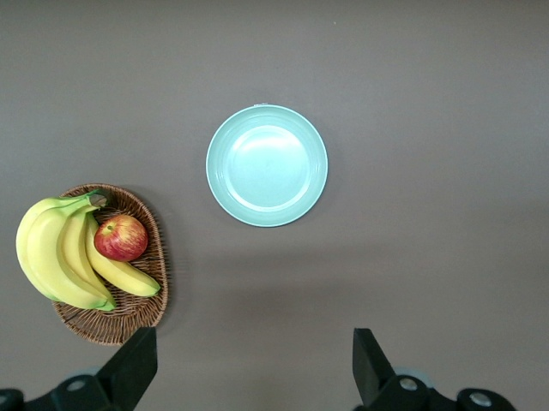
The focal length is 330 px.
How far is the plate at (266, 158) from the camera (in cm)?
54.2
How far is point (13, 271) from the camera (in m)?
0.596
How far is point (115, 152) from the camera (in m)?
0.569
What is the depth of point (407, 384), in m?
0.103
